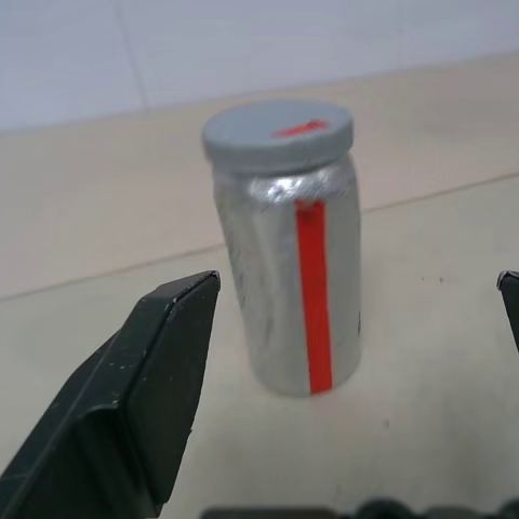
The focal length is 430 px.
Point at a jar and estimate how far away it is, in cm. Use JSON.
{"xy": [293, 288], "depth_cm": 15.7}
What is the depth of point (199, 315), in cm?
8.8
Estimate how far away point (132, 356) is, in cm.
6.4
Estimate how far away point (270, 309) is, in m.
0.165
